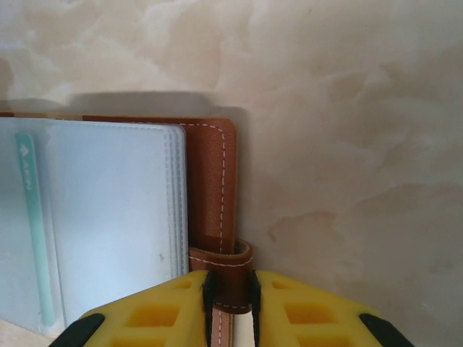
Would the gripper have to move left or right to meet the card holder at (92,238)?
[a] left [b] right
a
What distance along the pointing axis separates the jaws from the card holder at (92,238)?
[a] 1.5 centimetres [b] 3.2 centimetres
a
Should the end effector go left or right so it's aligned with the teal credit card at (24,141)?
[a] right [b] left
b
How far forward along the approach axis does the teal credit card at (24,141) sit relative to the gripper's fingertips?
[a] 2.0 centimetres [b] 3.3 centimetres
b
